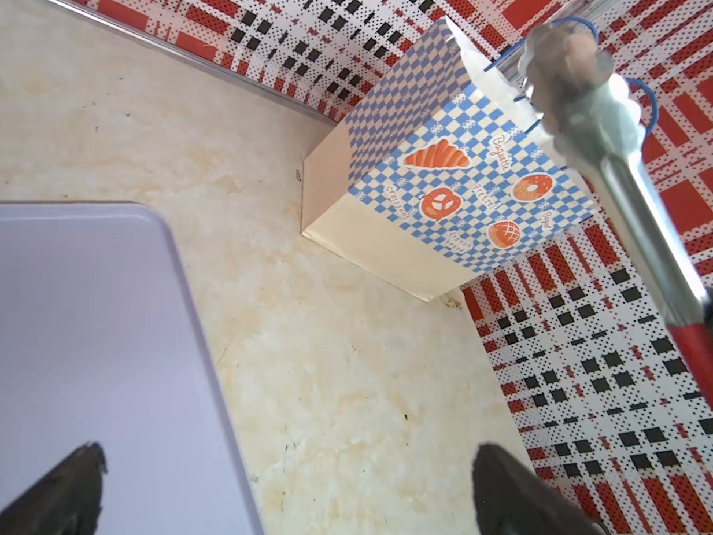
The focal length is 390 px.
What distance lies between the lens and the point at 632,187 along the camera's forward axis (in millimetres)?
245

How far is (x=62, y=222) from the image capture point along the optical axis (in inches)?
12.38

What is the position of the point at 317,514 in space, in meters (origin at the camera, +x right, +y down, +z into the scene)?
(-0.042, 0.226, 0.396)

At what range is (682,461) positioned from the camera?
0.677 meters

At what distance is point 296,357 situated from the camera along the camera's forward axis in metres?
0.456

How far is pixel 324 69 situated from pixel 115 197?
0.488 metres

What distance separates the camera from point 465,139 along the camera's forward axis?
447 millimetres

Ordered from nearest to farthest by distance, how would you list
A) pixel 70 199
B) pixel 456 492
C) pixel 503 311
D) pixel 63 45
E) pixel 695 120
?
pixel 70 199 < pixel 63 45 < pixel 456 492 < pixel 695 120 < pixel 503 311

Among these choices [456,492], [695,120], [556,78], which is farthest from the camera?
[695,120]

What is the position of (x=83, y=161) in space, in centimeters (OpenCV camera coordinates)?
(-28.1, -10.3, 35.5)

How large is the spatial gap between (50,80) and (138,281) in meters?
0.236

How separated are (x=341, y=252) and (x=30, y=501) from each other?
52.6 cm

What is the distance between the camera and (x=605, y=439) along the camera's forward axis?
73.5 cm

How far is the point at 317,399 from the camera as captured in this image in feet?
1.488

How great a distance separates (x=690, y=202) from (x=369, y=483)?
24.36 inches

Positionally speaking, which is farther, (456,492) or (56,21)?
(456,492)

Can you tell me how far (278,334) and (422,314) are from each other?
0.311 metres

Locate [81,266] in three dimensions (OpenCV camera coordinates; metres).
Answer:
(-0.246, 0.000, 0.312)

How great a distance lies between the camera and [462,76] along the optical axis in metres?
0.409

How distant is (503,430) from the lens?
2.346 ft

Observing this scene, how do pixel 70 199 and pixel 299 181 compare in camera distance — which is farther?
pixel 299 181

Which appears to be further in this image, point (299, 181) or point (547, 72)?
point (299, 181)
